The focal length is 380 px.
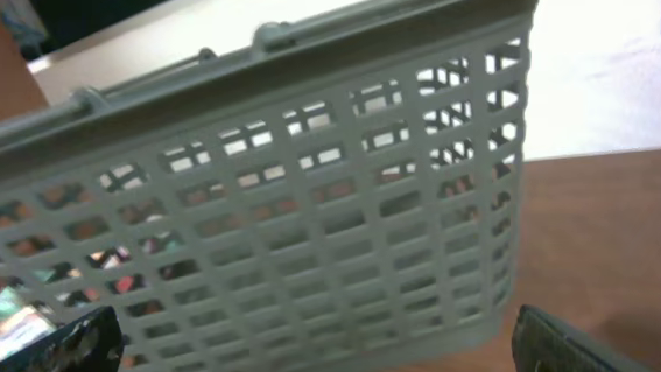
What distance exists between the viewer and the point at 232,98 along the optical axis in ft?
0.605

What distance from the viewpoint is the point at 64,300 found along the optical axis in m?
0.245

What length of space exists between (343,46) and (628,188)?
444 mm

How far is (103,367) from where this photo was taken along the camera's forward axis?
84mm

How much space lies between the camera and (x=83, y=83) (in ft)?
2.828

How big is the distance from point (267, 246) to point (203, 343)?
10.2 centimetres

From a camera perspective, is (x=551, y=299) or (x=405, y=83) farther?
(x=551, y=299)

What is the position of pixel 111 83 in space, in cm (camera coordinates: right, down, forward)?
(-49.1, -23.0, 82.9)

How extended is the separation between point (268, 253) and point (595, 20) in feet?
1.636

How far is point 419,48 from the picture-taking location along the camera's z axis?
0.183m

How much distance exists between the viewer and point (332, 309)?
10.65 inches

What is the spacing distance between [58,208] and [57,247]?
0.029 meters

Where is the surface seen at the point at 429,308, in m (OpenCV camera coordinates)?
(0.074, 0.092, 0.286)

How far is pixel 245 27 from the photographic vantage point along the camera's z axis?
25.36 inches

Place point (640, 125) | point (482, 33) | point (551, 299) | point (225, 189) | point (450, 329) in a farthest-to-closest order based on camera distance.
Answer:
1. point (640, 125)
2. point (551, 299)
3. point (450, 329)
4. point (225, 189)
5. point (482, 33)

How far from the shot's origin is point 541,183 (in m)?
0.508

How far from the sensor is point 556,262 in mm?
378

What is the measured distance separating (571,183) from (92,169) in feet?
1.719

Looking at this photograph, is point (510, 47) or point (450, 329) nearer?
point (510, 47)

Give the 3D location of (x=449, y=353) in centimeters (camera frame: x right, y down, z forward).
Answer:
(10.1, 14.3, 32.3)

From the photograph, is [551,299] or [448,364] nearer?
[448,364]

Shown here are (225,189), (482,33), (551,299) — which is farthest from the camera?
(551,299)

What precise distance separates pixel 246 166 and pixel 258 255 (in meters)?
0.063
